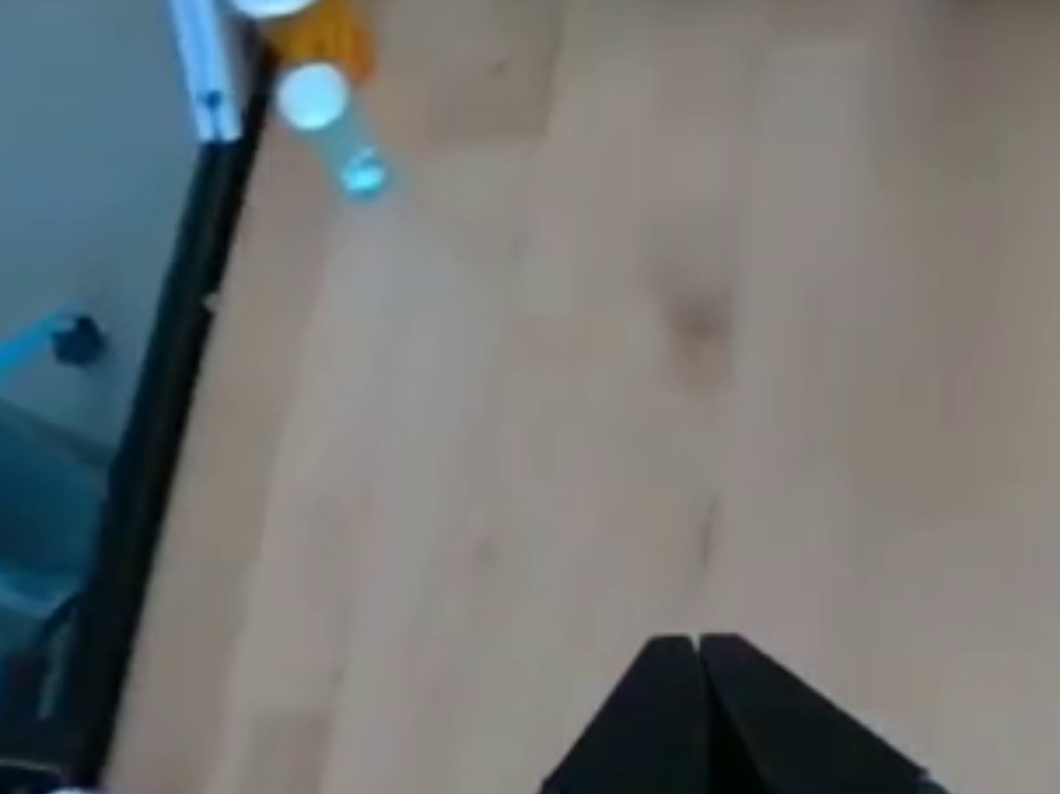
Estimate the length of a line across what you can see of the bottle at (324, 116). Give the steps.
Actual size ≈ 6.7 cm
Opposite edges: (299, 66), (364, 197)
Size in the image = √((364 - 299)² + (197 - 66)²) = 146 px
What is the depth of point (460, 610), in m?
0.45
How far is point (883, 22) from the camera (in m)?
0.49
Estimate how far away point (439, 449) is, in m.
0.47
